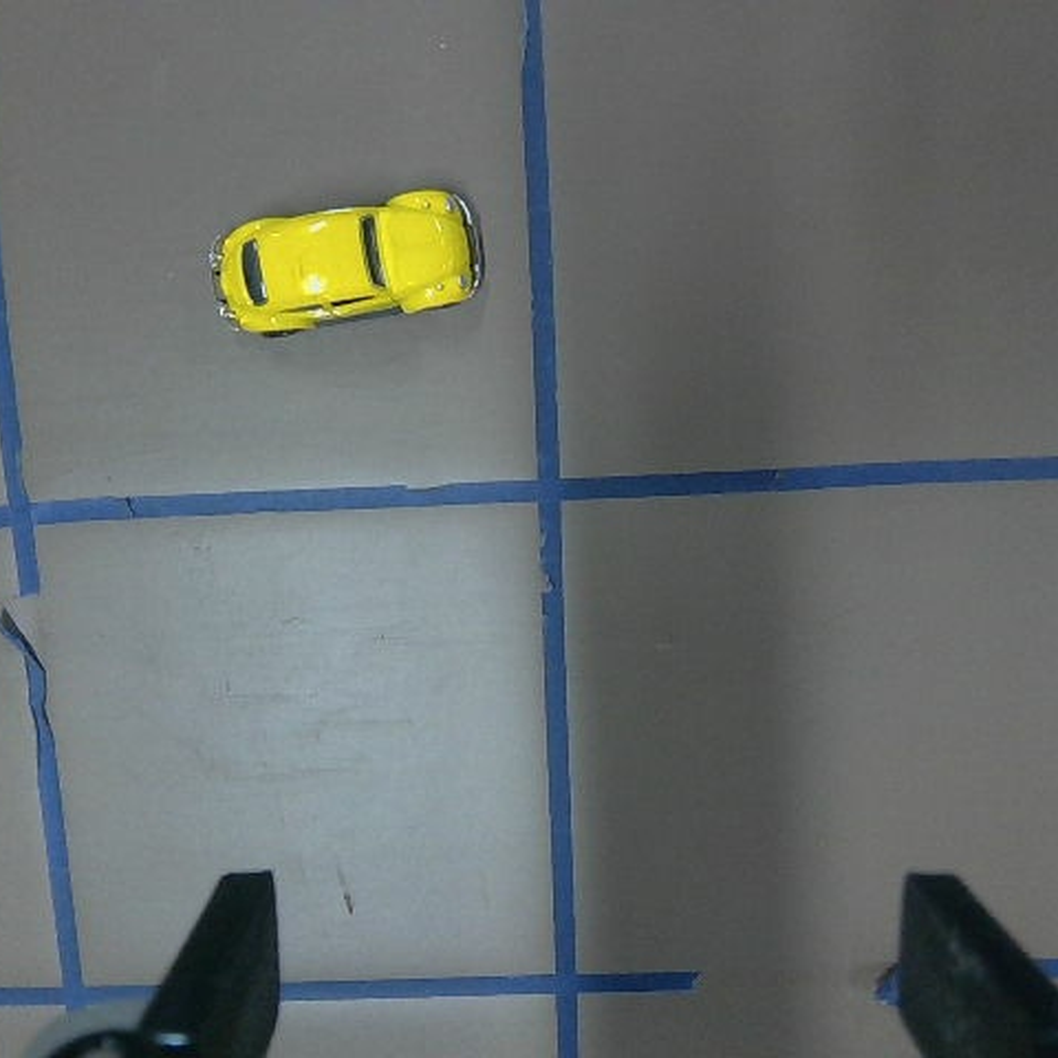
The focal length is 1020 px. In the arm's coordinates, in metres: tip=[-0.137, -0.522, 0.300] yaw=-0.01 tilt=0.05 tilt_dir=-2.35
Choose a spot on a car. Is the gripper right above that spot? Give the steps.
Car: at (404, 254)
Where the gripper would land: (551, 568)
Offset right in the picture ≈ -0.059 m
Offset up in the picture ≈ 0.133 m
Picture right, in the arm's axes = (cos(yaw), sin(yaw)) = (cos(-0.01), sin(-0.01)) = (1.000, -0.010)
Picture up, in the arm's axes = (-sin(yaw), cos(yaw)) = (0.010, 1.000)
Move = offset right * picture right + offset up * picture up = -0.059 * (1.000, -0.010) + 0.133 * (0.010, 1.000) = (-0.058, 0.134) m
New position = tip + move = (-0.137, -0.522) + (-0.058, 0.134) = (-0.195, -0.388) m
Distance to move = sqrt((-0.058)^2 + 0.134^2) = 0.146 m
Lined up (within 0.02 m)? 0.146 >= 0.02, so no
